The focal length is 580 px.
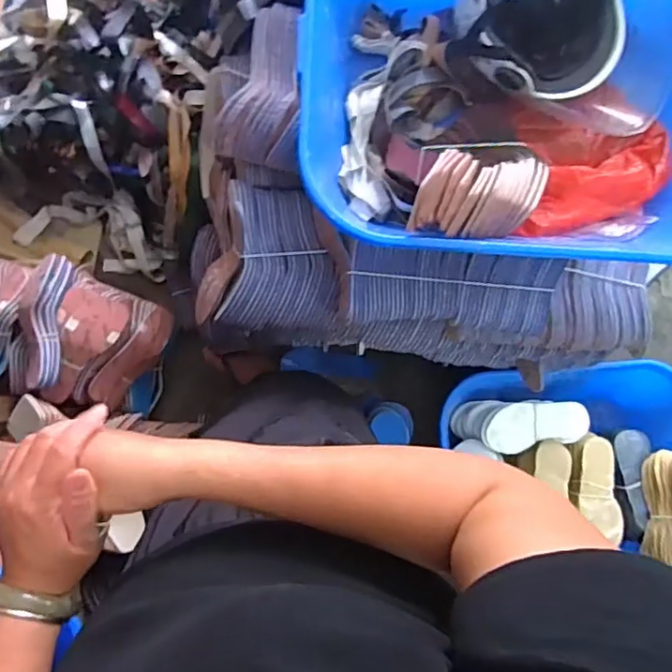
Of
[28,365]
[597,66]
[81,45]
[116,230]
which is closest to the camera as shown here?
[597,66]

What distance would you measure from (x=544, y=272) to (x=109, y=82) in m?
0.882

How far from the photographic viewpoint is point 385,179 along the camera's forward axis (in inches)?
34.55

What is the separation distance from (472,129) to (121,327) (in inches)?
26.83

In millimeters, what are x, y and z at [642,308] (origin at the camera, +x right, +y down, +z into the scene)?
(522, -47, 1045)

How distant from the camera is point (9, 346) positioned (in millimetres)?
1034

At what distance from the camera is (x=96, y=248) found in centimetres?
131.0

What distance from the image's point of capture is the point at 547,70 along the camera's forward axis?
0.935 meters

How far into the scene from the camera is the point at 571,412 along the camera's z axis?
134.8 centimetres

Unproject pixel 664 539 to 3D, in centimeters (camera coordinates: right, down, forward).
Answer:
(71.0, 44.3, 131.9)

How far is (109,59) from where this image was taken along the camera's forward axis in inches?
43.51

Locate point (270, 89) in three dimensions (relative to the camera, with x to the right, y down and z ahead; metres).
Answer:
(-0.105, -0.381, 0.901)

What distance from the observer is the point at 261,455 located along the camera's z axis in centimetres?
40.6

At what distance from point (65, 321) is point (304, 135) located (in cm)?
55.5

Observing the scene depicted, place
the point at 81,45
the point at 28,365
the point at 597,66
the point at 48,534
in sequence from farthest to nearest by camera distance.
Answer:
the point at 81,45, the point at 28,365, the point at 597,66, the point at 48,534

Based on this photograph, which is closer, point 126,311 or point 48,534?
point 48,534

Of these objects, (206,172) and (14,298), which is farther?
(206,172)

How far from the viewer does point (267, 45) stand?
91.4 centimetres

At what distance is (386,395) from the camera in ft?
4.436

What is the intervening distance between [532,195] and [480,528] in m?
0.571

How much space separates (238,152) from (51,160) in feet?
1.528

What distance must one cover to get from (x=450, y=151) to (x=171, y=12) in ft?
2.705
